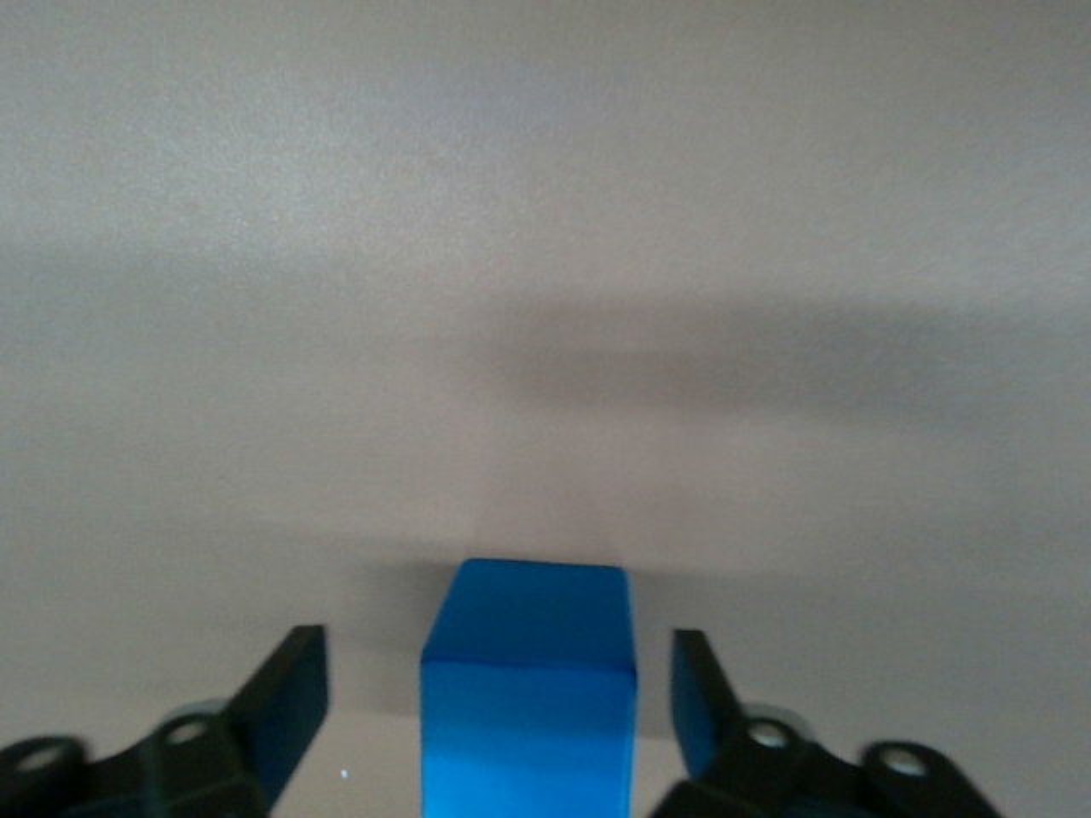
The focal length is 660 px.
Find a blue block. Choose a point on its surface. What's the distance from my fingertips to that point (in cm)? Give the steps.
Where the fingertips would meet: at (506, 651), depth ≈ 16.4 cm
Blue block: at (529, 665), depth ≈ 14.9 cm
Forward = object depth - fingertip depth = 14.9 - 16.4 = -1.5 cm
Right of the fingertips ≈ 0.6 cm
Down from the fingertips ≈ -0.2 cm
Straight-line distance = √(forward² + right² + down²) = √((-1.5)² + 0.6² + (-0.2)²) = 1.6 cm
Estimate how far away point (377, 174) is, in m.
0.174
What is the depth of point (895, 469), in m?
0.184
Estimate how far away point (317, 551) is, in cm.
19.9
